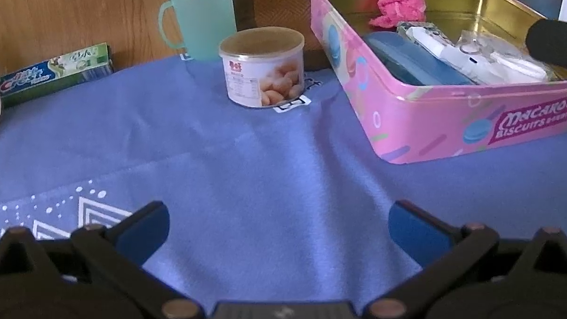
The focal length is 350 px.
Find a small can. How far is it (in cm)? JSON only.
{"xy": [263, 59], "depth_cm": 31.0}
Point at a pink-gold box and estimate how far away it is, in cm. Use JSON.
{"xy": [409, 123], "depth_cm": 23.7}
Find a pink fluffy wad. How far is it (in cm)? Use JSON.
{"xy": [406, 6], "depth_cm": 43.7}
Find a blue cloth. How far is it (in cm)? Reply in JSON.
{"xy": [278, 203], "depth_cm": 23.5}
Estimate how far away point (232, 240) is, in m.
0.214
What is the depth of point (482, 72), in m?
0.287
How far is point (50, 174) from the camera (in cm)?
26.7
